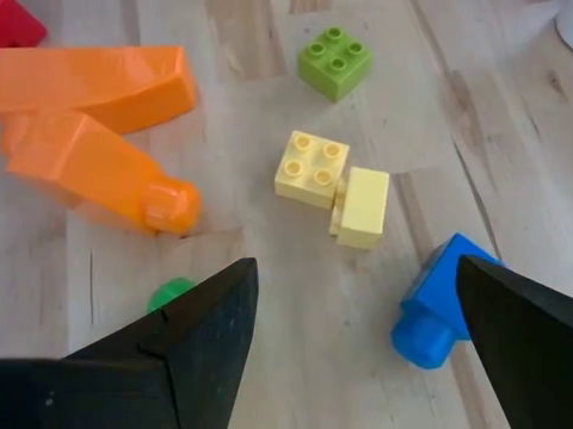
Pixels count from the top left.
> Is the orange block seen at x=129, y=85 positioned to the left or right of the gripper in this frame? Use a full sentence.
Relative to my fingers, the orange block seen at x=129, y=85 is on my left.
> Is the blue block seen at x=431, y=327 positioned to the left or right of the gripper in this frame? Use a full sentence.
Relative to my fingers, the blue block seen at x=431, y=327 is on my right.
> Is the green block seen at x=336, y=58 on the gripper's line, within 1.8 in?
no
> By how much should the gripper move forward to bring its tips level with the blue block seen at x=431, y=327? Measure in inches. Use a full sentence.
Along the tool axis, the blue block seen at x=431, y=327 sits beyond the tool tip by 1.7 in.
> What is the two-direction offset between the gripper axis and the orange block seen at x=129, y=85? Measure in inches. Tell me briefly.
Move 4.5 in left and 1.9 in up.
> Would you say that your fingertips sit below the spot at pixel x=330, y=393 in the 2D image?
No.
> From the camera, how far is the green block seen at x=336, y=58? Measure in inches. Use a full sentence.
Relative to the camera, the green block seen at x=336, y=58 sits at a depth of 8.7 in.
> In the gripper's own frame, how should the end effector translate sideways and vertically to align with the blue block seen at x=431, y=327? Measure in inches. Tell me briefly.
You'd move 1.3 in right and 1.9 in down.
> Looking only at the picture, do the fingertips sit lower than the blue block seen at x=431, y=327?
No.
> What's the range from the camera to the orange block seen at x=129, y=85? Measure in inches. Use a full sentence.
The depth of the orange block seen at x=129, y=85 is 7.8 in.
